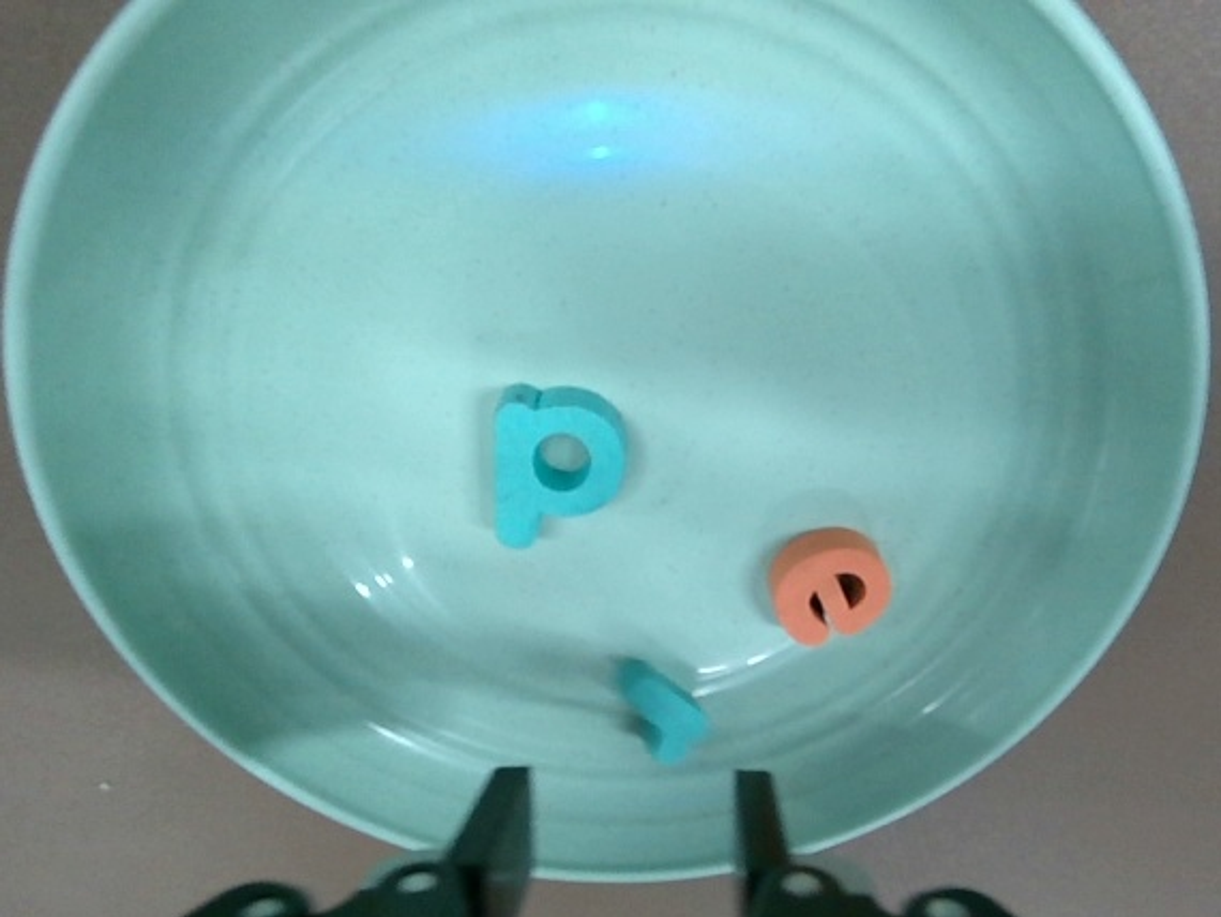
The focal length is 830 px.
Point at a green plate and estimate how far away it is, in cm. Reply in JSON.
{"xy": [258, 258], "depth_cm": 13.5}
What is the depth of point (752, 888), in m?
0.12
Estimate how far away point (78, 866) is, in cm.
22.4
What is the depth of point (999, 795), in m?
0.23
